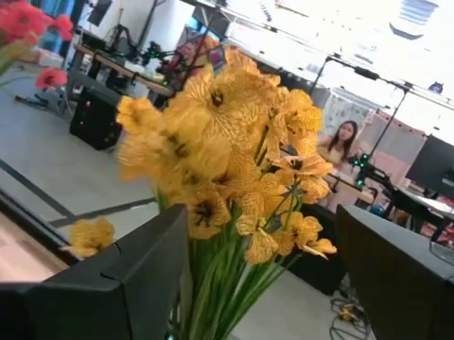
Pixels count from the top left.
Compared with the jaws, the red flower at (x=51, y=79) is off to the left.
Along the gripper's pointing direction, the red flower at (x=51, y=79) lies ahead of the fingertips by 25.5cm.
In the wrist camera frame, the gripper points at the red flower at (x=51, y=79) by going up.
